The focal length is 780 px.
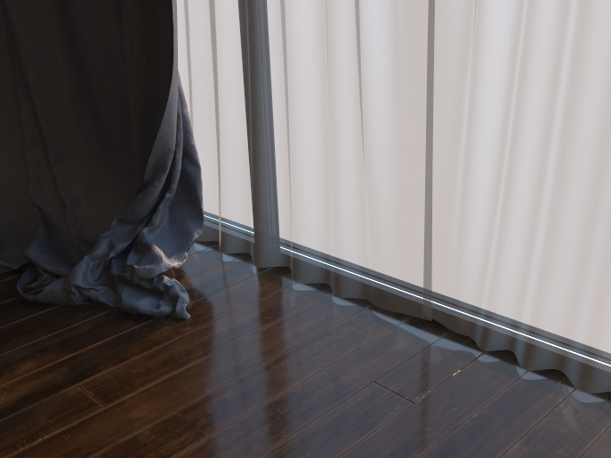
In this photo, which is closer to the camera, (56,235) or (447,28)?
(447,28)

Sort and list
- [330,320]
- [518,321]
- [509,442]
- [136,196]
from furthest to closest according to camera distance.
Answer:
[136,196] → [330,320] → [518,321] → [509,442]

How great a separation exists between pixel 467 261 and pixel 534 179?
0.29 meters

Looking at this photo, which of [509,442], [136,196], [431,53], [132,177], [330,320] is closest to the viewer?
[509,442]

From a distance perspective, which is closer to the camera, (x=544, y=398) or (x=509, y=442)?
(x=509, y=442)

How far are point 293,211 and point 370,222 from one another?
28cm

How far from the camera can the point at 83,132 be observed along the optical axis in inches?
105

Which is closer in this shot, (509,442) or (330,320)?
(509,442)

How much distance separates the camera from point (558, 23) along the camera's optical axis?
1615mm

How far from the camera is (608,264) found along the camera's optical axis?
5.44 ft

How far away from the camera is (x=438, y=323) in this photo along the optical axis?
2.16 metres

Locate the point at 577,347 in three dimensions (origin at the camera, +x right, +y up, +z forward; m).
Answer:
(0.65, -0.29, 1.81)

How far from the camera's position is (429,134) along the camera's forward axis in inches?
74.8

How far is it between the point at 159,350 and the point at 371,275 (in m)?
0.59

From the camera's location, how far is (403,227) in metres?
2.07

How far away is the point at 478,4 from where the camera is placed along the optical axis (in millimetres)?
1638

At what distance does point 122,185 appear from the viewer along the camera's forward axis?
2635mm

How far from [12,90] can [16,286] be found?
2.34 feet

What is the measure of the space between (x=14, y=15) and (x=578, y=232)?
6.03 feet

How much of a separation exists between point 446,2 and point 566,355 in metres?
0.90

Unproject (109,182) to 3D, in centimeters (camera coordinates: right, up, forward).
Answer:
(-62, 15, 265)

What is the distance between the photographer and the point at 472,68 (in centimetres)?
170

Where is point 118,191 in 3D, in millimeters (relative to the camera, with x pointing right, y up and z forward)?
(-591, 121, 2645)
